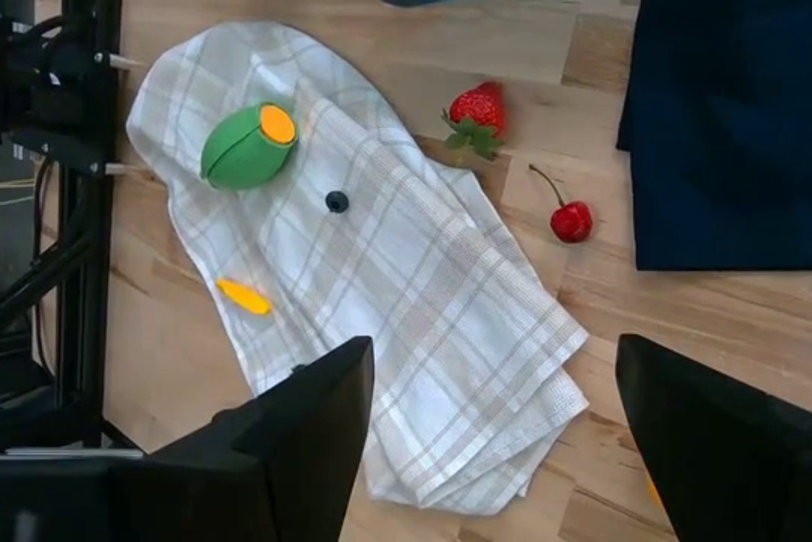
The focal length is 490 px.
For the dark navy cloth @ (x=773, y=127) to end up at the strawberry @ (x=472, y=118), does it shift right or left?
left

Would moving the gripper ahead by 100 millimeters leave its fingertips short of the dark navy cloth @ (x=773, y=127)?
Yes

